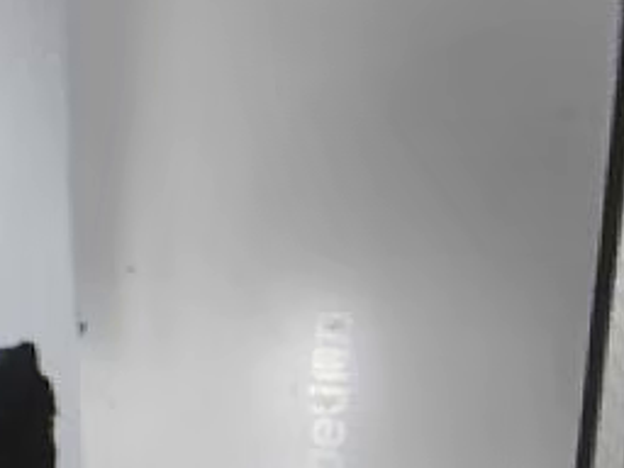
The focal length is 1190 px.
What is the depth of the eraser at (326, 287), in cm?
14.6
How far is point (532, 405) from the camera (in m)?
0.152
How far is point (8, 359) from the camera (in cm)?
11.3
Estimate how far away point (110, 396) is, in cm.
15.0
